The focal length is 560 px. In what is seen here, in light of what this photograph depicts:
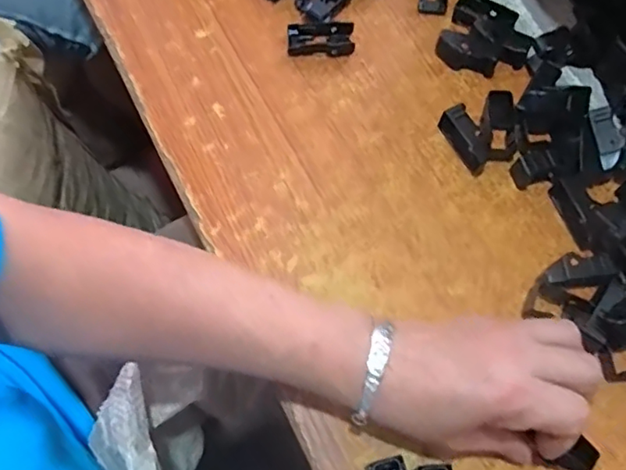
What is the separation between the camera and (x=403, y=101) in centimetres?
44.7

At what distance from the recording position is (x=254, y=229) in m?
0.40

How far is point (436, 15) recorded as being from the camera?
1.562ft

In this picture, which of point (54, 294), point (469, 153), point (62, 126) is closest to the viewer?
point (54, 294)

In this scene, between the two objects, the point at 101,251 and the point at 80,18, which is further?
the point at 80,18

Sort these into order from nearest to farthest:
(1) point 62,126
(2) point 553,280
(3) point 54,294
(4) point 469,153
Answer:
(3) point 54,294, (2) point 553,280, (4) point 469,153, (1) point 62,126

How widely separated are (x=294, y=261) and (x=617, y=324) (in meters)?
0.21

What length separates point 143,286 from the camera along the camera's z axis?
0.956 ft

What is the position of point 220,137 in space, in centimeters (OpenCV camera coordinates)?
(-7.0, -7.4, 42.7)

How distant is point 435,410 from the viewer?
295mm

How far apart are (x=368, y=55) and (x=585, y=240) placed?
220mm

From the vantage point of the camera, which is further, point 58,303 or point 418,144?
point 418,144

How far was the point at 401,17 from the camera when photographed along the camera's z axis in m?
0.48

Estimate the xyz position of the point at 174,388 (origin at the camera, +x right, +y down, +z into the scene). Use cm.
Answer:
(-10.4, 11.6, 42.6)

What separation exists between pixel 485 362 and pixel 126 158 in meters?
0.92

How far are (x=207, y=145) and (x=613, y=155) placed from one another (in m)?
0.30

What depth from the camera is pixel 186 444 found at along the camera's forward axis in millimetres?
489

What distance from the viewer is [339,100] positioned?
0.44m

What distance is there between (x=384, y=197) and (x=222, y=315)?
0.543ft

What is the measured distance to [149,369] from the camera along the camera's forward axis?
16.85 inches

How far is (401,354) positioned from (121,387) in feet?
0.68

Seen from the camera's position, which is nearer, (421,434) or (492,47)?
(421,434)

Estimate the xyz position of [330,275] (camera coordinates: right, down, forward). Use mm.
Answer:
(12, 28, 391)
